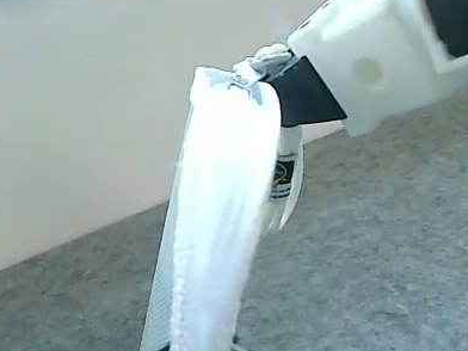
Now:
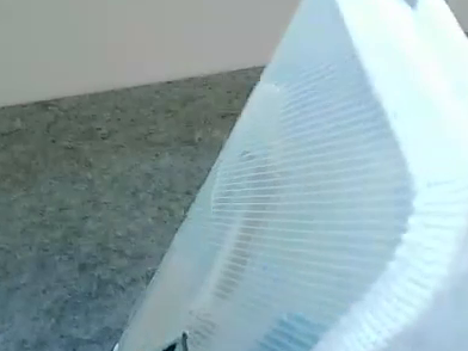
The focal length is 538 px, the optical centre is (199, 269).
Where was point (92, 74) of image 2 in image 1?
[69, 224]
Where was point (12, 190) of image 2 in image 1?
[12, 347]
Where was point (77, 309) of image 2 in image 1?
out of view
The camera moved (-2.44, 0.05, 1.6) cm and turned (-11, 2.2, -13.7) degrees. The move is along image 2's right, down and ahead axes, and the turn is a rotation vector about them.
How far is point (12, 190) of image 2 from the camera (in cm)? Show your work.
Same point in image 1: (12, 347)
Lens distortion: small
Without the rotation = (12, 347) rotated by (11, -2.2, 13.7) degrees = (-12, 195)
Disparity in x = -12 − 12 = -24 px
Pixels from centre = -12 − 199 = -211 px
Depth = (focal length × move right − pixels from centre × move ahead) ÷ disparity = (538 × (-2.44) − (-211) × 1.6) ÷ (-24) = (-1312.72 − (-337.6)) ÷ (-24) = -975.12 ÷ (-24) = 40.6 cm
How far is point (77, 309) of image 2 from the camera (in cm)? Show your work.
Same point in image 1: out of view, so can't triangulate
Depth ≈ 32.1 cm
